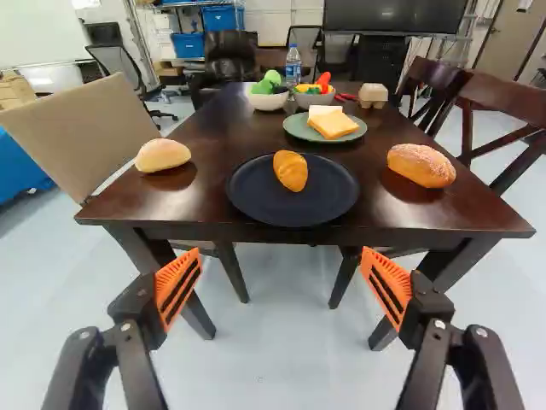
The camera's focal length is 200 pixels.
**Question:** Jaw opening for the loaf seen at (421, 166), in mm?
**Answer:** Best guess: 73 millimetres.

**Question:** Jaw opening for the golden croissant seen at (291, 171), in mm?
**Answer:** Best guess: 65 millimetres.

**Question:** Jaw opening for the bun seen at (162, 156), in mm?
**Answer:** Best guess: 67 millimetres.

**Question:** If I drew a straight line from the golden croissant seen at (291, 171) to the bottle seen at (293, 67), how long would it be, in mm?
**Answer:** Just about 673 millimetres.

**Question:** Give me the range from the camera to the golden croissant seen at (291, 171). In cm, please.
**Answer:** About 38.5 centimetres.

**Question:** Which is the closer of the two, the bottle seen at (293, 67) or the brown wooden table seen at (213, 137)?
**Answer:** That would be the brown wooden table.

